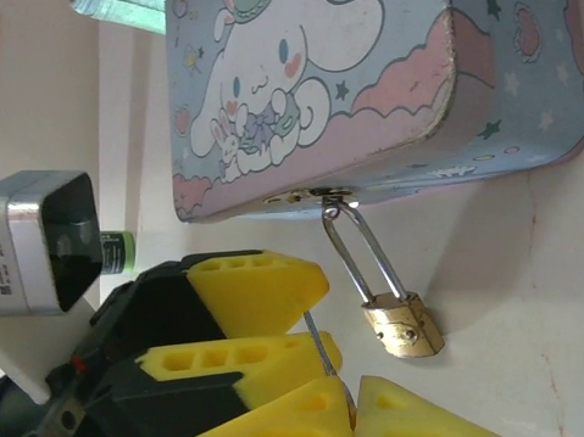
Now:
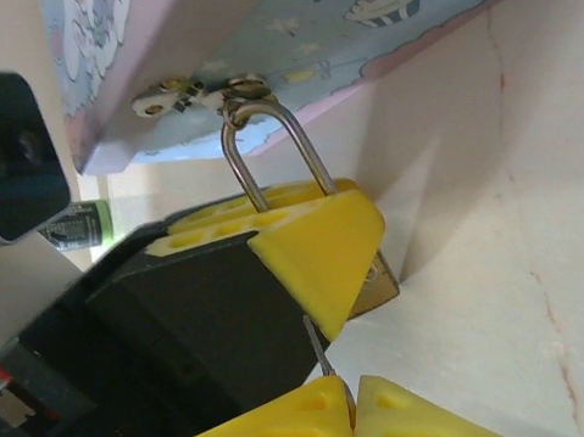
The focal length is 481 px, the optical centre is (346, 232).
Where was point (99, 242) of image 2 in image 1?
[120, 271]
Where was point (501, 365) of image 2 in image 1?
[513, 420]
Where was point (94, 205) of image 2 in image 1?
[121, 235]
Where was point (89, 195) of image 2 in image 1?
[116, 225]
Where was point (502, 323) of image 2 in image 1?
[517, 388]
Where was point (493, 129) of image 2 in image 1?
[524, 250]
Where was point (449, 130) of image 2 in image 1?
[490, 244]
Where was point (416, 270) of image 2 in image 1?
[451, 340]
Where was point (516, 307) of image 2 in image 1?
[529, 377]
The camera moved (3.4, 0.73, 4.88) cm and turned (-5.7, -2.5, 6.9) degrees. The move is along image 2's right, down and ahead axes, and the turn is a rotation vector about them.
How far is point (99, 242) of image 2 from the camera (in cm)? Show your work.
Match in image 1: (120, 271)
Lens distortion: small
Without the rotation = (120, 271) rotated by (5.7, 2.5, -6.9) degrees = (150, 248)
Parallax in x = 150 - 99 = 51 px
Pixels from centre = 150 - 346 = -196 px
Depth = (focal length * move right - pixels from centre * move ahead) / parallax = (481 * 3.4 - (-196) * 4.88) / 51 = (1635.4 - (-956.48)) / 51 = 2591.88 / 51 = 50.8 cm
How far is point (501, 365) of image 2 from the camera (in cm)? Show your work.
Match in image 1: (513, 420)
Lens distortion: small
Without the rotation = (513, 420) rotated by (5.7, 2.5, -6.9) degrees = (550, 347)
Parallax in x = 550 - 501 = 49 px
Pixels from centre = 550 - 346 = 204 px
Depth = (focal length * move right - pixels from centre * move ahead) / parallax = (481 * 3.4 - 204 * 4.88) / 49 = (1635.4 - 995.52) / 49 = 639.88 / 49 = 13.1 cm
